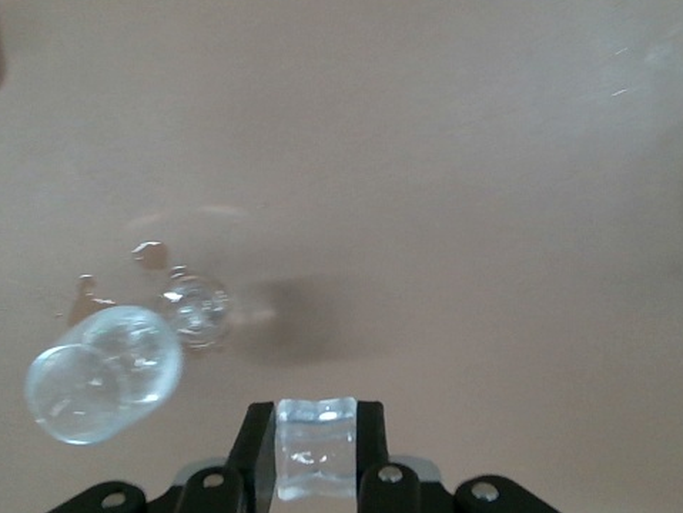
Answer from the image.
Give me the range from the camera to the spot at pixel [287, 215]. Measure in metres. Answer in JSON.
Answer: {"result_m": 0.504}
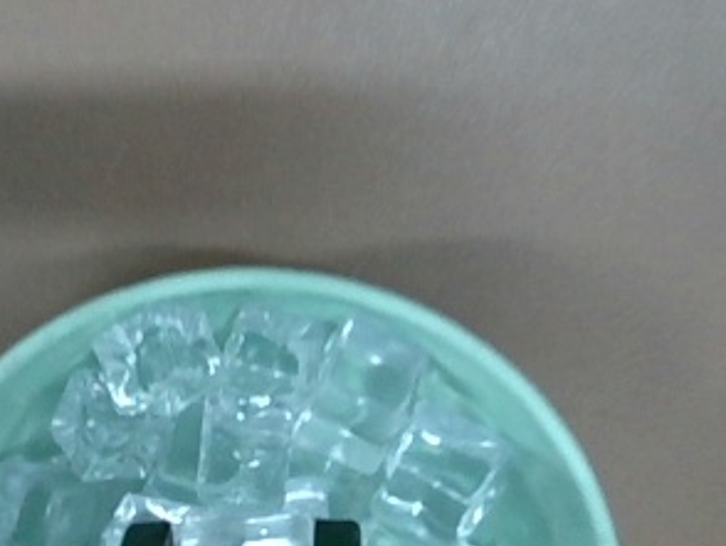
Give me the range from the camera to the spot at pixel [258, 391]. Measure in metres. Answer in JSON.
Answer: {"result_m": 0.200}
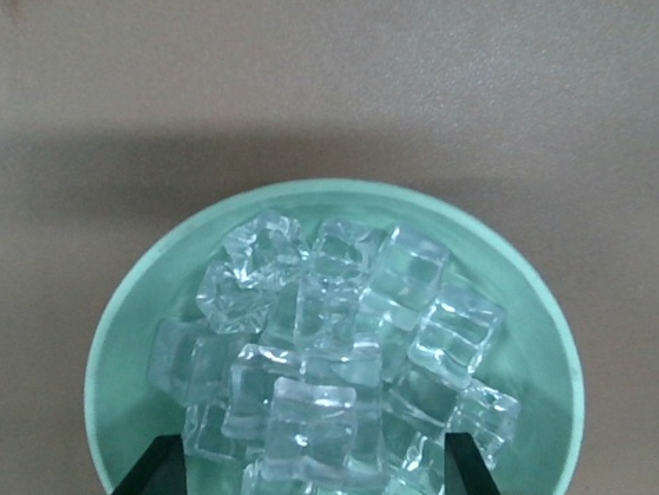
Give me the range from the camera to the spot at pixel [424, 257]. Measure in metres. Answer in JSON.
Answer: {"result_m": 0.166}
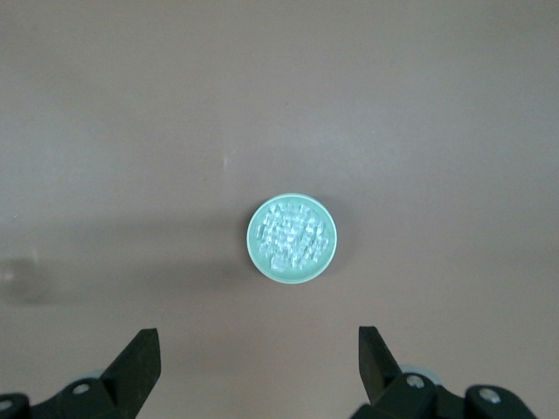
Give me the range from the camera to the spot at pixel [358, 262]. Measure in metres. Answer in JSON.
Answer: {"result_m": 0.561}
